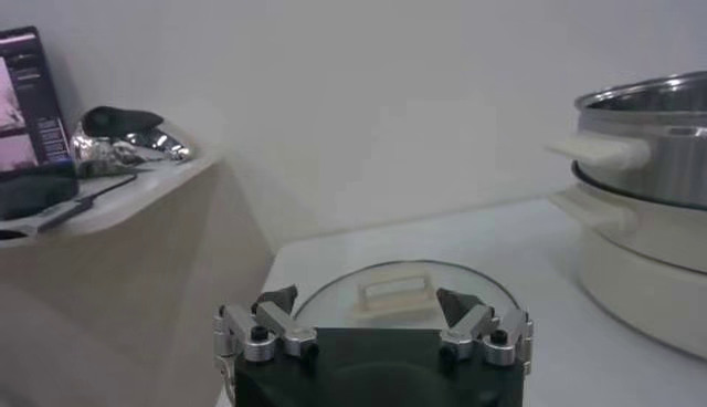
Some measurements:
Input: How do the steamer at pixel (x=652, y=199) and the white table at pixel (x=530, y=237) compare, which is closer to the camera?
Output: The steamer.
